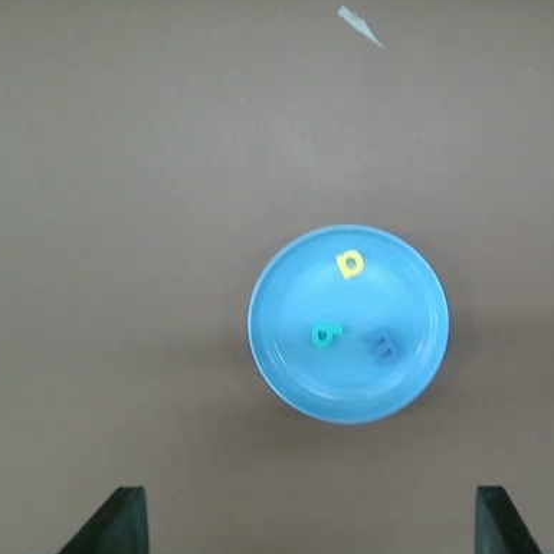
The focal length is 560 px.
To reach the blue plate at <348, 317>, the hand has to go right.
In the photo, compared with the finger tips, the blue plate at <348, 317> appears higher.
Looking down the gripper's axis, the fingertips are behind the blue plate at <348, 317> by 40.6 centimetres.
